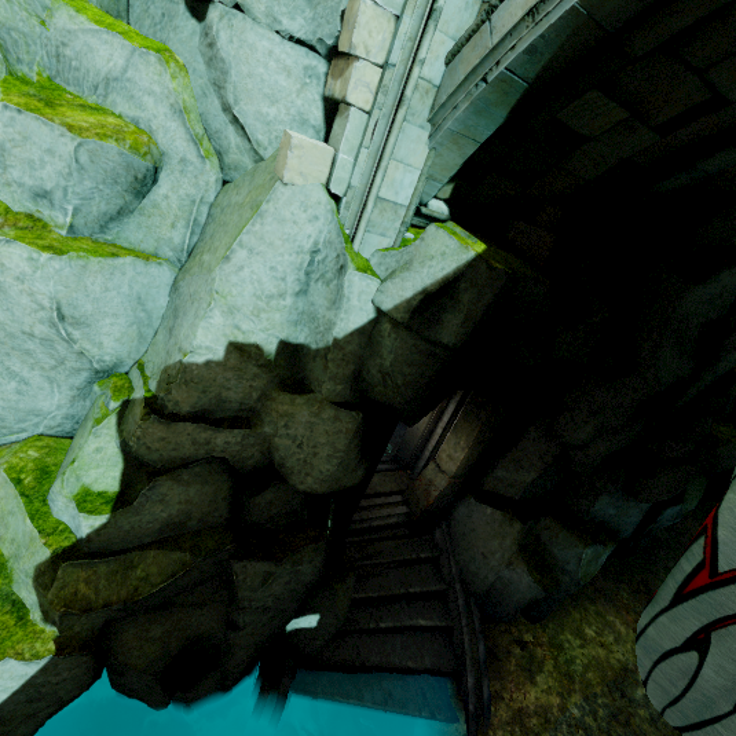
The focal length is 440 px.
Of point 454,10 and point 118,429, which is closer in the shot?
point 454,10

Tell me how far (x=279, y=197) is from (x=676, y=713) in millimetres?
5661

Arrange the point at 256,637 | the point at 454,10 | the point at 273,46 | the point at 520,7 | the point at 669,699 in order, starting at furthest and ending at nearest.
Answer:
the point at 256,637 → the point at 273,46 → the point at 454,10 → the point at 520,7 → the point at 669,699

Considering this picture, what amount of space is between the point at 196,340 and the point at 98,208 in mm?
1962

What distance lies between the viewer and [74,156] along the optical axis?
4.79 m

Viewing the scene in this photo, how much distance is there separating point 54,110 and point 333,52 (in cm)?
308

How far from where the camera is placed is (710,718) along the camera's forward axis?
291 centimetres

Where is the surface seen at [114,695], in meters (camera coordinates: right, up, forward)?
(-4.20, -5.45, 7.37)

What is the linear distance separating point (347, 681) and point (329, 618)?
1685 mm

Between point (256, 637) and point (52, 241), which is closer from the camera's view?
point (52, 241)

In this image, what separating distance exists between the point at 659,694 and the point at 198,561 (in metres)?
4.98

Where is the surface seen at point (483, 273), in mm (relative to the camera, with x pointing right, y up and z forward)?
(1225, 1000, 4632)

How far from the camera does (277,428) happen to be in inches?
226

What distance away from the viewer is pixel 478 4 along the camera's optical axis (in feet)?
13.8

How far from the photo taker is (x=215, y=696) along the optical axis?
7411 millimetres

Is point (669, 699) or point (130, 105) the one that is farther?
point (130, 105)

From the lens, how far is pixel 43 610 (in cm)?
518

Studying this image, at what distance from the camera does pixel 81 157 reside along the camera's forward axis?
483cm

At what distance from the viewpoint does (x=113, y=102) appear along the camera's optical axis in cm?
533

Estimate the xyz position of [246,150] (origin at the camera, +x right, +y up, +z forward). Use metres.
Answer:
(-1.44, 2.59, 5.33)

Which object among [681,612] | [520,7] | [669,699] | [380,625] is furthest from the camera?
[380,625]

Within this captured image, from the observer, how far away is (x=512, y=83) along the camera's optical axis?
4129mm

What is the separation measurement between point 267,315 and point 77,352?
2.32 metres
